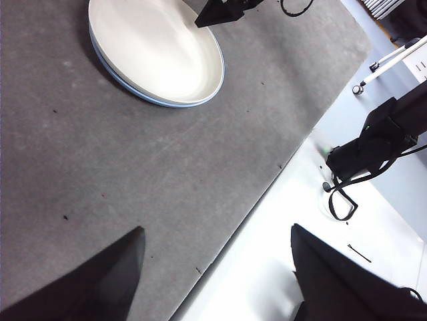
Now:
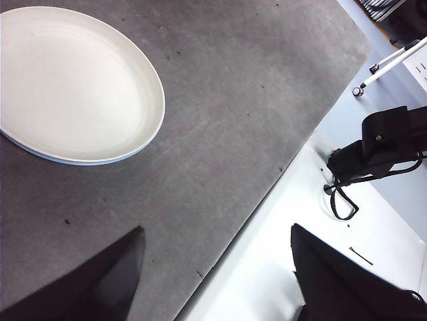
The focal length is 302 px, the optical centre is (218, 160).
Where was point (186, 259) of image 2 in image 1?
[185, 255]
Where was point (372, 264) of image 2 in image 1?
[370, 261]
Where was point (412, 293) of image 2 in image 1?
[410, 290]
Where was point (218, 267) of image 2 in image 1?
[217, 263]
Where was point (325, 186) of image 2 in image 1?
[324, 183]
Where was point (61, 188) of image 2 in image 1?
[59, 184]
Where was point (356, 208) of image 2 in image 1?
[355, 206]
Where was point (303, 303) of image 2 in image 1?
[302, 300]
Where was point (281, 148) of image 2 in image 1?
[281, 145]
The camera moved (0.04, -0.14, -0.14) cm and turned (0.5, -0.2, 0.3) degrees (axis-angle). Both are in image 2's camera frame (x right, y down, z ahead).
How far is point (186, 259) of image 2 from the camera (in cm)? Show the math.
Same point in image 1: (185, 255)
Lens distortion: small
Corrected for the turn = (185, 255) rotated by (-0.5, 0.2, -0.3) degrees = (186, 258)
Disparity in y = 258 - 259 = -1 px, too small to triangulate
Estimated depth ~ 36.0 cm
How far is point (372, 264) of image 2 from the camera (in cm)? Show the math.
Same point in image 1: (370, 261)
Lens distortion: small
Corrected for the turn = (370, 261) rotated by (-0.5, 0.2, -0.3) degrees = (372, 263)
Disparity in y = 263 - 264 = -1 px, too small to triangulate
Estimated depth ~ 52.3 cm
